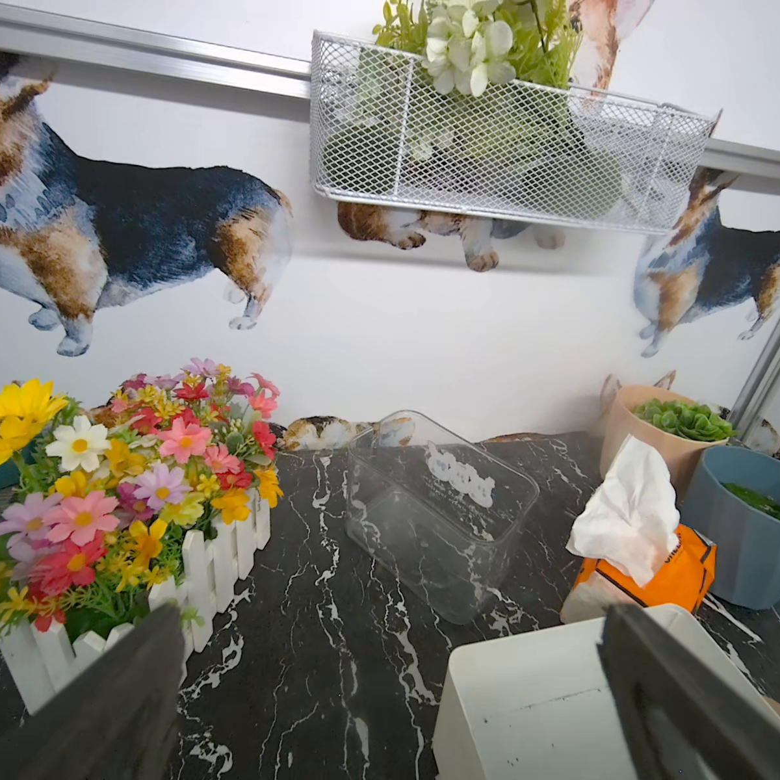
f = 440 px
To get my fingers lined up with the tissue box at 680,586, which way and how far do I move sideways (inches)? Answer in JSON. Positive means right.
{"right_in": 9.9}
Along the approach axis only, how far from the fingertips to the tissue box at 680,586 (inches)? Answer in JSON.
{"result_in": 8.1}
